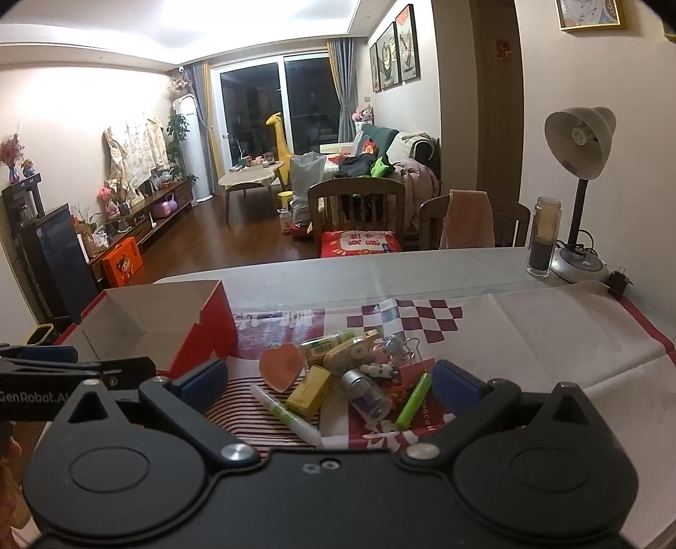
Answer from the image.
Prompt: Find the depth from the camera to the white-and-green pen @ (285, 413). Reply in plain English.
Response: 36.4 centimeters from the camera.

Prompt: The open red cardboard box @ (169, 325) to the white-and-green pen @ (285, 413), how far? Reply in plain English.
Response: About 33.0 centimeters, straight-line.

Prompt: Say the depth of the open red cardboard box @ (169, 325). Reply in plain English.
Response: Its depth is about 55.3 centimeters.

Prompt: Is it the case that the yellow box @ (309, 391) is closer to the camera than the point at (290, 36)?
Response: Yes.

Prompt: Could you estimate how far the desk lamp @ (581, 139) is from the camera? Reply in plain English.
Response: Maybe 40.6 centimeters.

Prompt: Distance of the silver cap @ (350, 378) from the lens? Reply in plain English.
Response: The camera is 39.4 centimeters from the silver cap @ (350, 378).

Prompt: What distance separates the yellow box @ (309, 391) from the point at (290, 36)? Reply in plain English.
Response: Approximately 476.3 centimeters.

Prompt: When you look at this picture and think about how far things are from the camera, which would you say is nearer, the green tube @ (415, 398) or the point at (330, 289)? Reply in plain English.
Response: The green tube @ (415, 398) is closest.

